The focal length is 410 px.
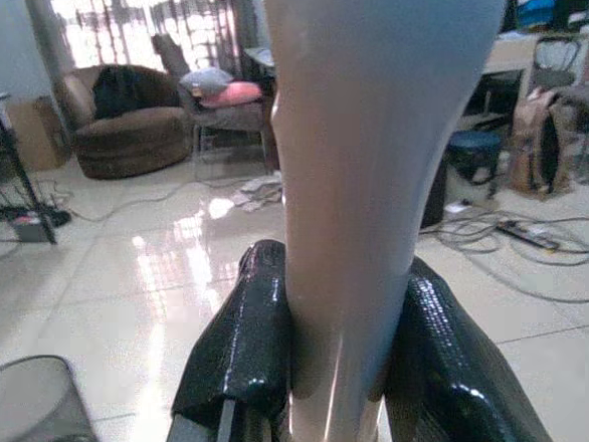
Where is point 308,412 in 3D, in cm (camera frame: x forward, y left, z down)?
(8.0, -0.3, 3.8)

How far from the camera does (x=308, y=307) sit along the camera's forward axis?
0.212ft

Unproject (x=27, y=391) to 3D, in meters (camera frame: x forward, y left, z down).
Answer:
(0.841, 0.550, 0.351)

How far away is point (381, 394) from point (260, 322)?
0.110 feet

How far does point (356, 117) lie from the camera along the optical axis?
0.06 metres

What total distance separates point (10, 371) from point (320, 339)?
984mm

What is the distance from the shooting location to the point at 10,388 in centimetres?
82.3

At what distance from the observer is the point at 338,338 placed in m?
0.07

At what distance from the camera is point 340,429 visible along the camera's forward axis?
81 millimetres

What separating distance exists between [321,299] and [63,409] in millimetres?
884

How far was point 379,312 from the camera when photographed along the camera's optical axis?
6.3 centimetres

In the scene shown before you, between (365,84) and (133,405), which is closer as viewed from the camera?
(365,84)

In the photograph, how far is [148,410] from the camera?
96.3 cm

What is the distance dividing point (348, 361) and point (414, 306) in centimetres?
1.4

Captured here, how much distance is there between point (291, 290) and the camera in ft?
0.22

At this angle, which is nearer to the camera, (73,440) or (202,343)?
(202,343)

